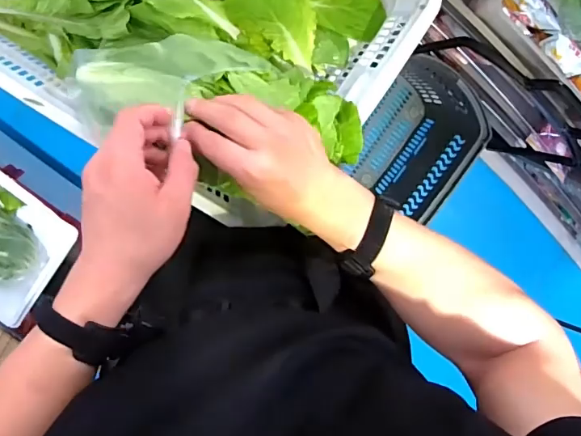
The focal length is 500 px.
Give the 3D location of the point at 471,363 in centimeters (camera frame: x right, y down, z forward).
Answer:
(16.8, 13.0, 41.7)

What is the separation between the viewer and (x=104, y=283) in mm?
362

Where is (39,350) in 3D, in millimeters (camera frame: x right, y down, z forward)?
(-200, 112, 358)

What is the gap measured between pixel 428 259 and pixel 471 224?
1.630m

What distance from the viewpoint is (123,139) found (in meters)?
0.357

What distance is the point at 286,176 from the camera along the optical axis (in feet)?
1.370

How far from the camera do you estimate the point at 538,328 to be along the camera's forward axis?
392 millimetres

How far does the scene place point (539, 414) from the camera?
0.322 metres

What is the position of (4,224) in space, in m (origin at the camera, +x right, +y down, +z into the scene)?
(-0.847, 0.028, 1.308)

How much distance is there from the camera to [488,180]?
5.703 feet

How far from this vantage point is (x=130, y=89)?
0.455 metres

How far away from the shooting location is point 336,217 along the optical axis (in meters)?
0.450

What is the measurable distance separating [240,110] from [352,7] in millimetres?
369

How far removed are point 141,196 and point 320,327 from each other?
0.190m

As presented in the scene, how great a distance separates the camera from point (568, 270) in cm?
201.2
